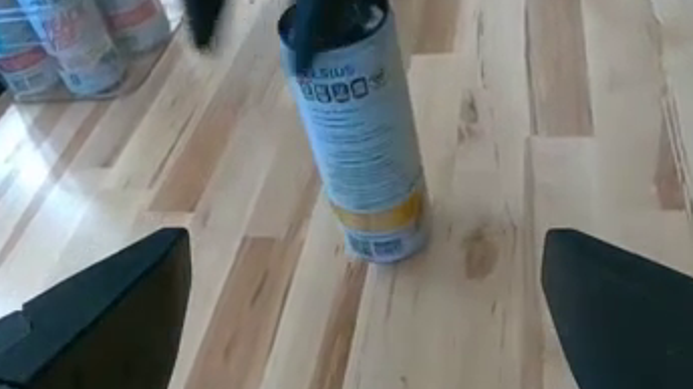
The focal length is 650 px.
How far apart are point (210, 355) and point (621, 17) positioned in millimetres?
398

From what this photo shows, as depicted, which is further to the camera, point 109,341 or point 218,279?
point 218,279

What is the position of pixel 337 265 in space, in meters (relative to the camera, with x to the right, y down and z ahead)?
(-0.006, 0.042, 0.402)

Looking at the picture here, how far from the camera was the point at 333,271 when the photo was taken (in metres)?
0.400

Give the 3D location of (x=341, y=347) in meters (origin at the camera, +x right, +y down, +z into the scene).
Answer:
(-0.003, 0.083, 0.363)

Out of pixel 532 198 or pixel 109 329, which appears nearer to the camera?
pixel 109 329

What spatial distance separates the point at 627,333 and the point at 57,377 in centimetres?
6.8

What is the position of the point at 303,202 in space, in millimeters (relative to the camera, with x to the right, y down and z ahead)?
(-30, 5, 445)

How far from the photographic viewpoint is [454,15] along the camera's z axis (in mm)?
565

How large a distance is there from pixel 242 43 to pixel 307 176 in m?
0.206

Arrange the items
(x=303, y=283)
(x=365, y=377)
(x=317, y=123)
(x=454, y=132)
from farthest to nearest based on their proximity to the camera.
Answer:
(x=454, y=132) → (x=303, y=283) → (x=365, y=377) → (x=317, y=123)

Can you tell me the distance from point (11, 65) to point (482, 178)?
1.434 ft

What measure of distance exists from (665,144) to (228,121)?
1.038 feet

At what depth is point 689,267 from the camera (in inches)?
13.92

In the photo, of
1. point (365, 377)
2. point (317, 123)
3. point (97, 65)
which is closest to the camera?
point (317, 123)

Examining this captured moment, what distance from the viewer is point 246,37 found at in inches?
24.02

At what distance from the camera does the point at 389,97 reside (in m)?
0.301

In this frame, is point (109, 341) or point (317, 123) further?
point (317, 123)

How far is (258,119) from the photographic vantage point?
0.518 meters

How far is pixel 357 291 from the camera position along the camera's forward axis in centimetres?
38.6

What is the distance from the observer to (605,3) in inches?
20.89

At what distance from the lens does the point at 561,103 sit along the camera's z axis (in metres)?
0.460

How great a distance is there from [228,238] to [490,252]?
169mm
